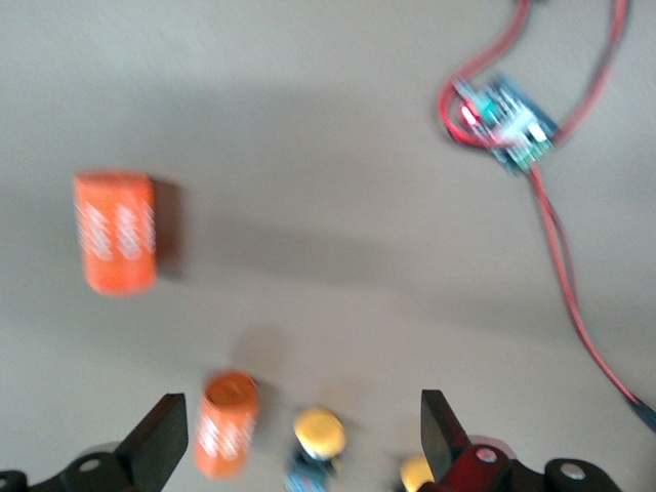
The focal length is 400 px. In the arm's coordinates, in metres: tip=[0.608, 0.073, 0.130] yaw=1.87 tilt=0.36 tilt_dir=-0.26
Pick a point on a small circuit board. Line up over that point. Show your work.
Small circuit board: pixel (499, 113)
Going straight down, the gripper lands at: (353, 264)
Offset right in the picture ≈ 0.086 m
Offset up in the picture ≈ 0.104 m
Picture right, in the arm's axes = (cos(yaw), sin(yaw)) = (cos(1.87), sin(1.87)) = (-0.295, 0.956)
Picture up, in the arm's axes = (-sin(yaw), cos(yaw)) = (-0.956, -0.295)
Move = offset right × picture right + offset up × picture up = 0.086 × (-0.295, 0.956) + 0.104 × (-0.956, -0.295) = (-0.125, 0.052) m
Goal = tip + move = (0.608, 0.073) + (-0.125, 0.052) = (0.483, 0.125) m
Length of the move = √((-0.125)² + 0.052²) = 0.135 m
Already lined up (within 0.02 m)? 0.135 ≥ 0.02, so no
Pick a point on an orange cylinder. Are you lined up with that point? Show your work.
Orange cylinder: pixel (113, 197)
Going straight down, the gripper lands at: (353, 264)
Offset right in the picture ≈ -0.154 m
Offset up in the picture ≈ 0.056 m
Picture right, in the arm's axes = (cos(yaw), sin(yaw)) = (cos(1.87), sin(1.87)) = (-0.295, 0.956)
Picture up, in the arm's axes = (-sin(yaw), cos(yaw)) = (-0.956, -0.295)
Move = offset right × picture right + offset up × picture up = -0.154 × (-0.295, 0.956) + 0.056 × (-0.956, -0.295) = (-0.008, -0.164) m
Goal = tip + move = (0.608, 0.073) + (-0.008, -0.164) = (0.600, -0.091) m
Length of the move = √((-0.008)² + (-0.164)²) = 0.164 m
Lined up (within 0.02 m)? 0.164 ≥ 0.02, so no
